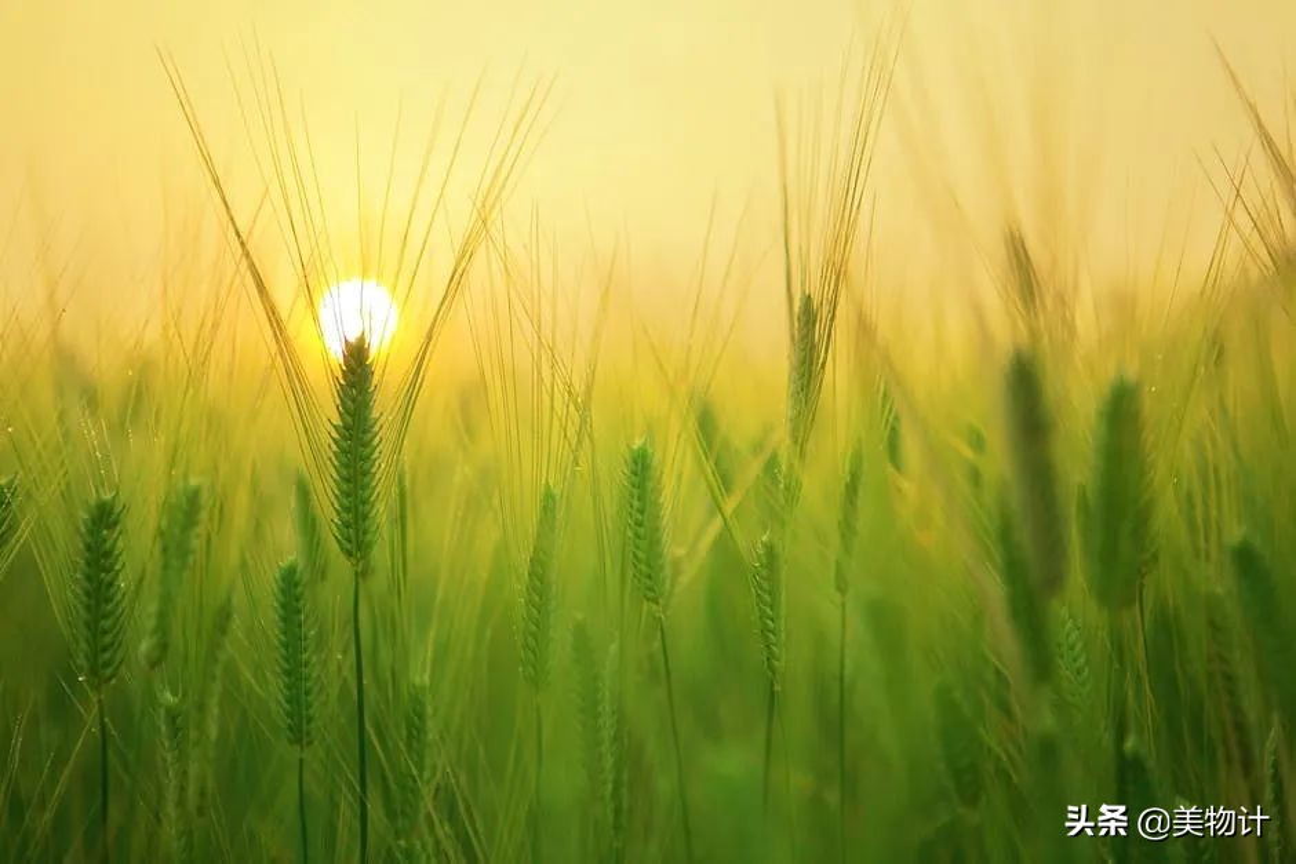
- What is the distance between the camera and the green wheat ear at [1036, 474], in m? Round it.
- around 0.41 m
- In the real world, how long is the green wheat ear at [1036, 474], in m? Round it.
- around 0.08 m
